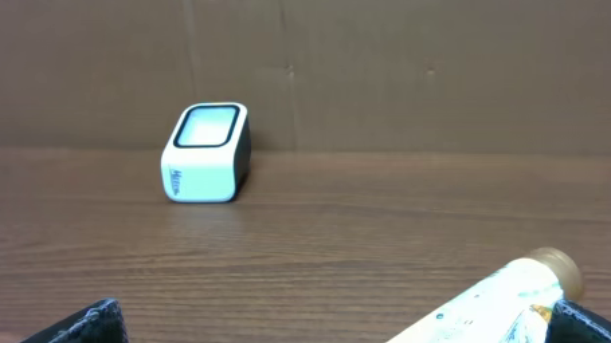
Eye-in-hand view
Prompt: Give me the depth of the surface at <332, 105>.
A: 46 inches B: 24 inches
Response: B

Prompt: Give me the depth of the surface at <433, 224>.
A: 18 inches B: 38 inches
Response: A

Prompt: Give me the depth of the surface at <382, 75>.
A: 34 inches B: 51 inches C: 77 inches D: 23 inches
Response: D

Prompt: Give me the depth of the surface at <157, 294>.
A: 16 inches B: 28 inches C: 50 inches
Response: A

